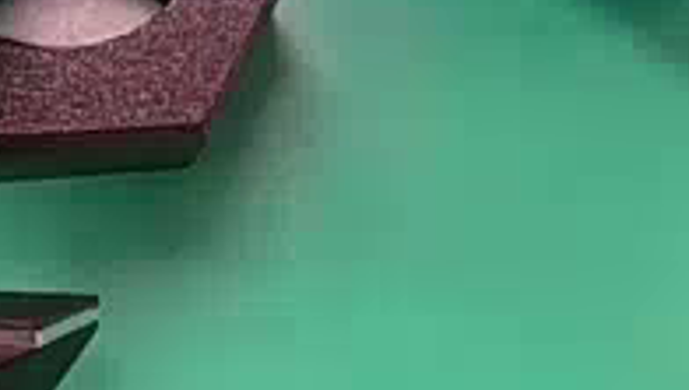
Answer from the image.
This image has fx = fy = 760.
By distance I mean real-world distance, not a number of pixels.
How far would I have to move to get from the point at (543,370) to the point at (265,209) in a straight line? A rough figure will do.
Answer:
Approximately 4 inches.
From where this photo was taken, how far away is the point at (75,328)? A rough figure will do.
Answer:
Approximately 5 inches.
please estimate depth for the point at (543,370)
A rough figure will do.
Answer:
Approximately 9 inches.
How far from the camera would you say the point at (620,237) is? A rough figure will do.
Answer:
Approximately 9 inches.
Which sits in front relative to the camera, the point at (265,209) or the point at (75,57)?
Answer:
The point at (75,57).
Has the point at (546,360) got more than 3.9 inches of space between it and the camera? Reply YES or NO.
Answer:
YES.
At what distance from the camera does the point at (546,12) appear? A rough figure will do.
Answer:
Approximately 9 inches.
